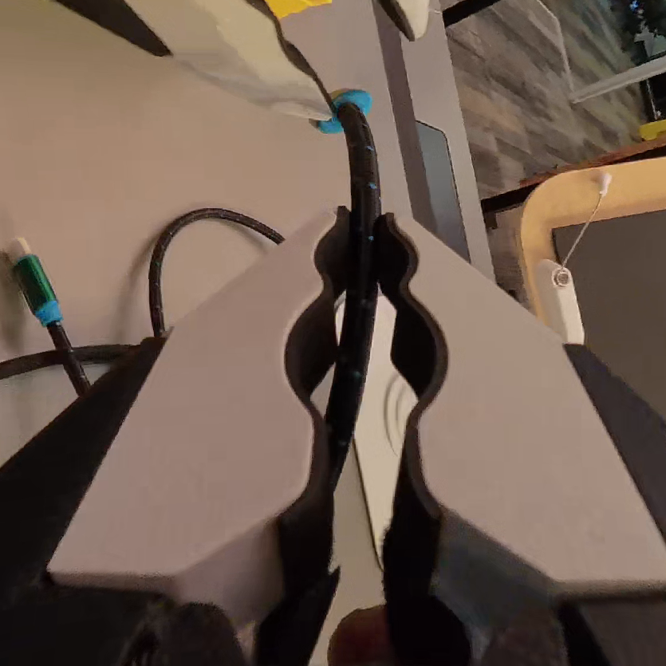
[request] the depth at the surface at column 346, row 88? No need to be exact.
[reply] 23in
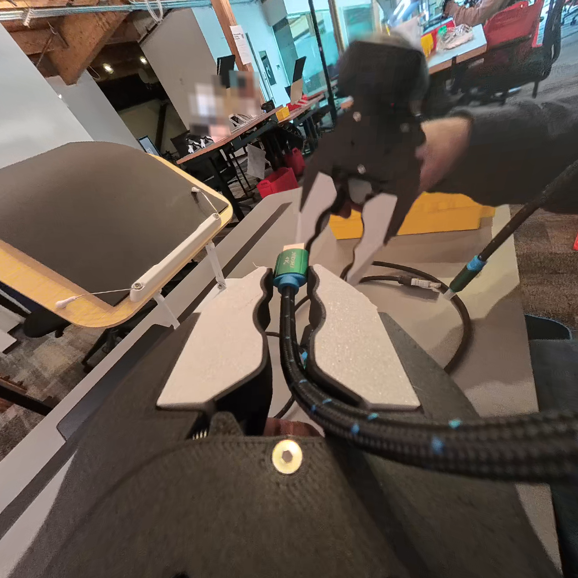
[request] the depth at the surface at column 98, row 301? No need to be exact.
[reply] 13in
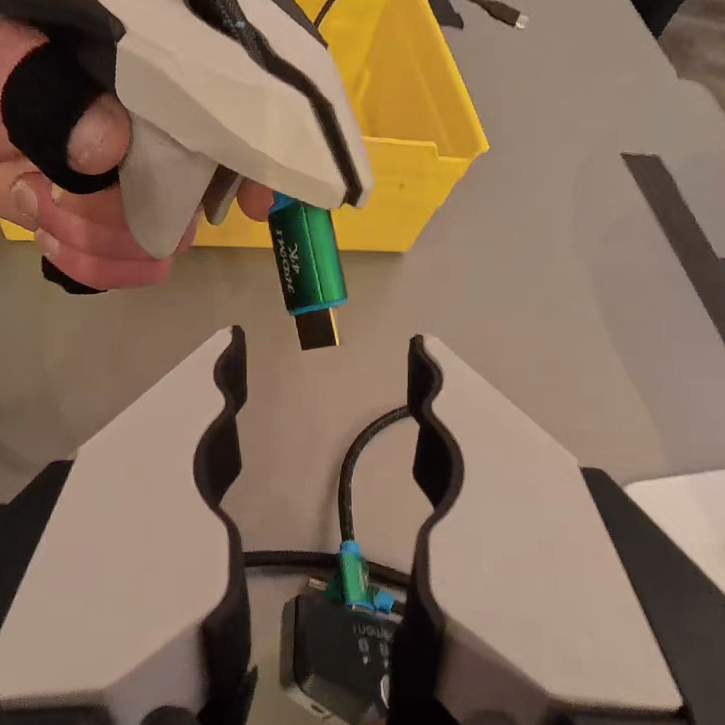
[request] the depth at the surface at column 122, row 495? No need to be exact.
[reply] 3in
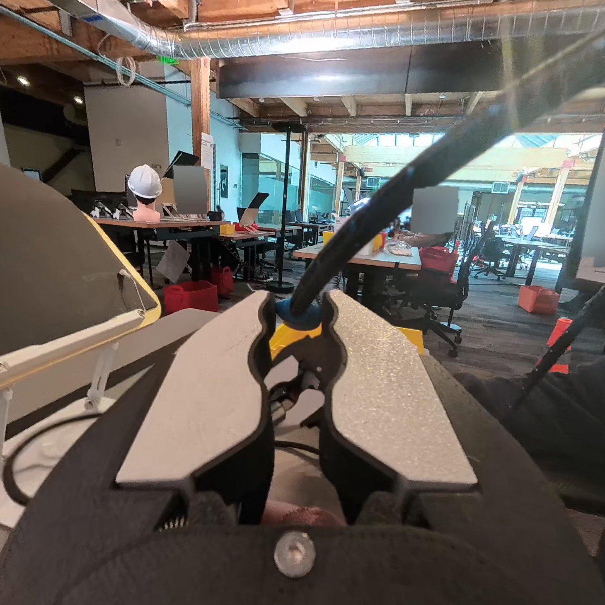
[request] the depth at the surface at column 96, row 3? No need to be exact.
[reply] 129in
